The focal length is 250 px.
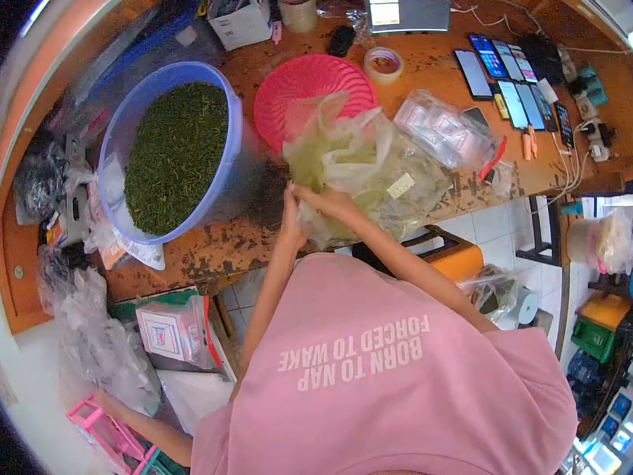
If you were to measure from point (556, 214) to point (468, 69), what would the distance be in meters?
0.98

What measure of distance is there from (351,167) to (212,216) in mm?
342

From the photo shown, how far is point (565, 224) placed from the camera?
0.78m

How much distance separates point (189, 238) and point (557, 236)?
5.323 ft

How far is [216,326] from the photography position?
58.5cm

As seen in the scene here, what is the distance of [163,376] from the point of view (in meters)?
0.56

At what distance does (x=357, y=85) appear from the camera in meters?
0.49

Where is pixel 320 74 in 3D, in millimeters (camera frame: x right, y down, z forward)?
(3, -392, 493)

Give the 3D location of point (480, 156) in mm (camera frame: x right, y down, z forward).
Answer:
(392, -197, 466)

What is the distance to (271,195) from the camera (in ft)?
1.74

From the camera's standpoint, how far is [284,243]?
39.9 centimetres

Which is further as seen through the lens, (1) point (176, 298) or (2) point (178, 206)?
(1) point (176, 298)

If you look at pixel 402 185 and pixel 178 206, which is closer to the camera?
pixel 178 206

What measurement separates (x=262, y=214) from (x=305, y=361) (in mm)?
389

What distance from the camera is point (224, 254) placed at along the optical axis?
1.801 feet

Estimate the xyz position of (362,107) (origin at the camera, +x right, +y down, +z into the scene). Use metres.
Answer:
(0.101, -0.298, 0.494)

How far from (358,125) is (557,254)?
1.35 m

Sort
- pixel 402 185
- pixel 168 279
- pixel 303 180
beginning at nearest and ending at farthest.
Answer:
pixel 303 180, pixel 402 185, pixel 168 279

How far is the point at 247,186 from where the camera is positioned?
20.73 inches

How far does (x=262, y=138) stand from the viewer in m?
0.51

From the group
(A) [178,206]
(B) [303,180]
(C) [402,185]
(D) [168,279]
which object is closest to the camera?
(A) [178,206]

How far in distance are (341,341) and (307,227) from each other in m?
0.24
